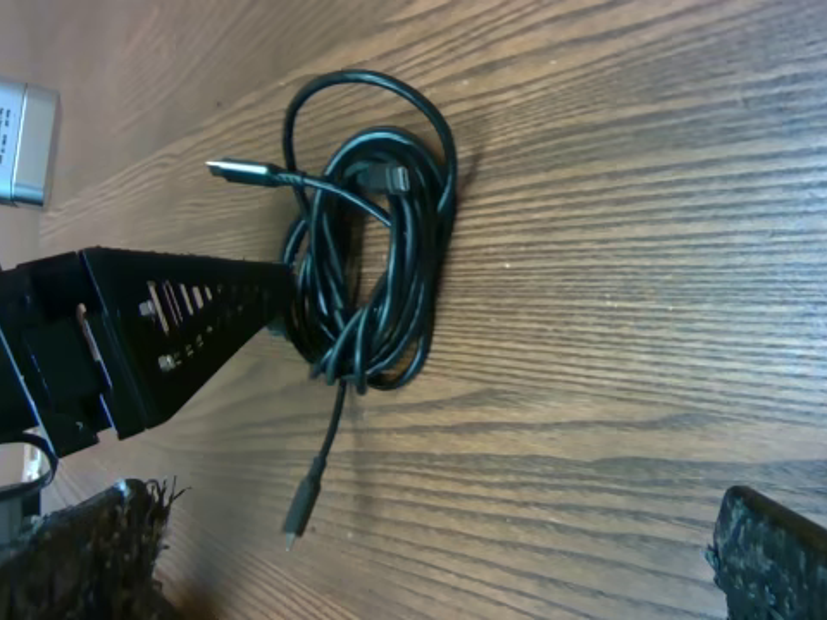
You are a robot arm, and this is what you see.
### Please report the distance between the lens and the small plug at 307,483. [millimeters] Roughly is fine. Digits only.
274

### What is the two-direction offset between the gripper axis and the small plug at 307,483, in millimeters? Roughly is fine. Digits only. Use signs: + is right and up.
(-69, -121)

